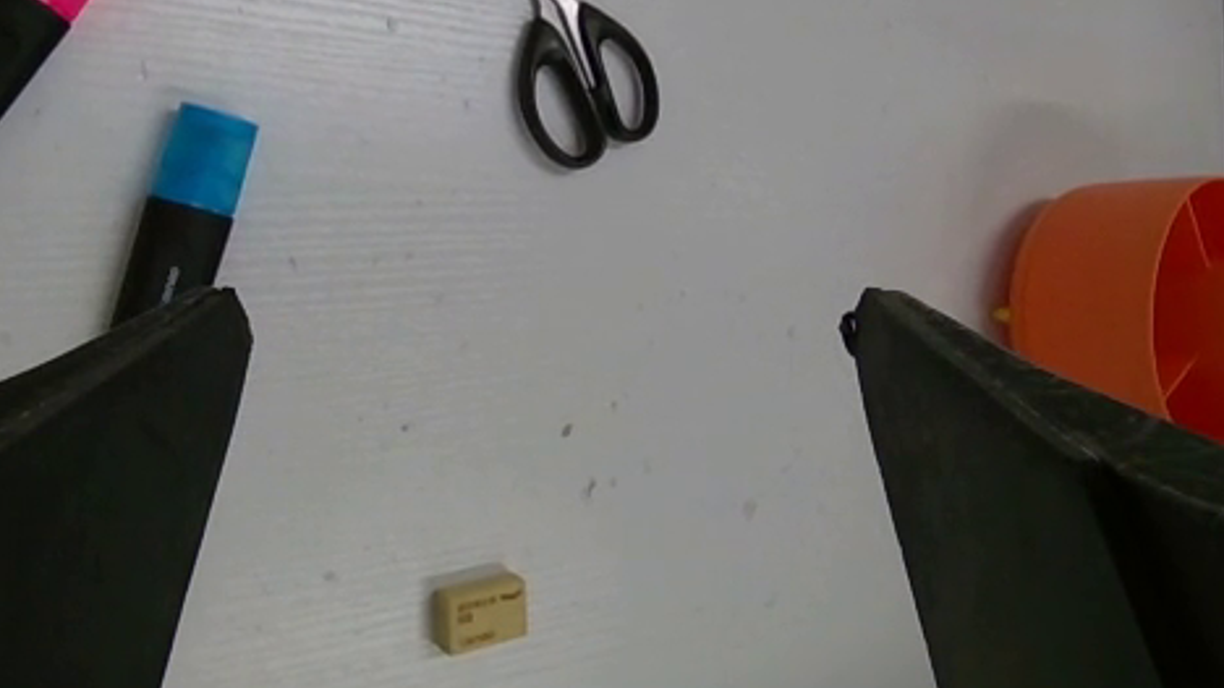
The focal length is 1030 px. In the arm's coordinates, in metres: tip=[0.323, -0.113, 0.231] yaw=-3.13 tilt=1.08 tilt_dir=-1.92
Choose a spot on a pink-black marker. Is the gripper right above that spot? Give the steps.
Pink-black marker: at (19, 6)
Going straight down, the gripper lands at: (198, 295)
Gap right in the picture ≈ -0.057 m
Gap up in the picture ≈ 0.084 m
Picture right, in the arm's axes = (cos(yaw), sin(yaw)) = (cos(-3.13), sin(-3.13)) = (-1.000, -0.012)
Picture up, in the arm's axes = (-sin(yaw), cos(yaw)) = (0.012, -1.000)
Move = gap right × picture right + gap up × picture up = -0.057 × (-1.000, -0.012) + 0.084 × (0.012, -1.000) = (0.058, -0.083) m
Goal = tip + move = (0.323, -0.113) + (0.058, -0.083) = (0.381, -0.196) m
Length of the move = √(0.058² + (-0.083)²) = 0.101 m
Lined up (within 0.02 m)? 0.101 ≥ 0.02, so no
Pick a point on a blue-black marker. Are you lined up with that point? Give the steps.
Blue-black marker: at (181, 234)
Going straight down, the gripper lands at: (198, 295)
Gap right in the picture ≈ -0.010 m
Gap up in the picture ≈ 0.019 m
Picture right, in the arm's axes = (cos(yaw), sin(yaw)) = (cos(-3.13), sin(-3.13)) = (-1.000, -0.012)
Picture up, in the arm's axes = (-sin(yaw), cos(yaw)) = (0.012, -1.000)
Move = gap right × picture right + gap up × picture up = -0.010 × (-1.000, -0.012) + 0.019 × (0.012, -1.000) = (0.010, -0.019) m
Goal = tip + move = (0.323, -0.113) + (0.010, -0.019) = (0.333, -0.132) m
Length of the move = √(0.010² + (-0.019)²) = 0.021 m
Lined up (within 0.02 m)? 0.021 ≥ 0.02, so no
